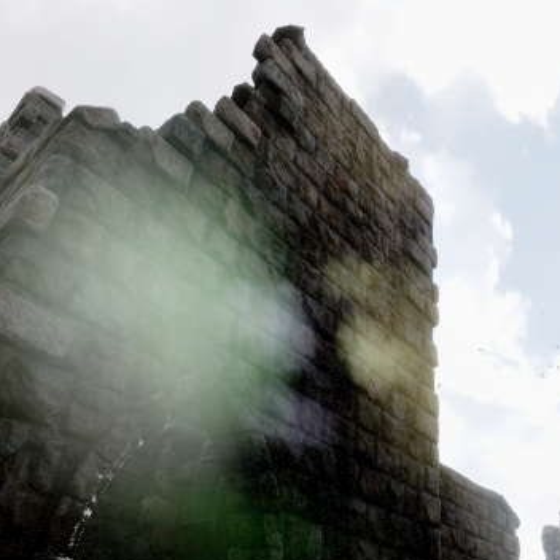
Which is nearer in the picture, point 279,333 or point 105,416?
point 105,416

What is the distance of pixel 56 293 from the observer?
3862mm

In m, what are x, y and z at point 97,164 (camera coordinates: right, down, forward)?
(-1.49, -0.93, 4.54)

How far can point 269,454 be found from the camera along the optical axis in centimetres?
468

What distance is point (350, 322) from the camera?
21.5 feet

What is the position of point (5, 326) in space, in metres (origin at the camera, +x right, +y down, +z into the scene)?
(-1.78, 0.32, 3.50)

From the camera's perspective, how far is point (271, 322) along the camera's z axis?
214 inches

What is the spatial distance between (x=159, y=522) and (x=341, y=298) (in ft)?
16.5

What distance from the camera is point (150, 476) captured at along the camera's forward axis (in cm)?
983

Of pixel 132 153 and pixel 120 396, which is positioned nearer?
pixel 120 396

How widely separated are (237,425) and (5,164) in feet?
18.8

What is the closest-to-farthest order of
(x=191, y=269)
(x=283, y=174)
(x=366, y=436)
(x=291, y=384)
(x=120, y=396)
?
(x=120, y=396) < (x=191, y=269) < (x=291, y=384) < (x=366, y=436) < (x=283, y=174)

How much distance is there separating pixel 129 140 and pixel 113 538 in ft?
23.9

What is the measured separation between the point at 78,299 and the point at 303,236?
10.1 feet

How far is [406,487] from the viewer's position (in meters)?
6.25

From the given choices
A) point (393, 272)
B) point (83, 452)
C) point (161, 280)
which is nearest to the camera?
point (83, 452)

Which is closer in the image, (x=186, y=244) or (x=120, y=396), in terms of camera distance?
(x=120, y=396)

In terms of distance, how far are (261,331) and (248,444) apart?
1195 mm

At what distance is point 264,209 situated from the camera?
601 centimetres

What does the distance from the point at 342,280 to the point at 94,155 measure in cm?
338

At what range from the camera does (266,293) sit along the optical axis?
554 cm

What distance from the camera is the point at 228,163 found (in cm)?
580

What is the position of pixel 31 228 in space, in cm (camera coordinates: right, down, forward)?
(-174, -34, 385)
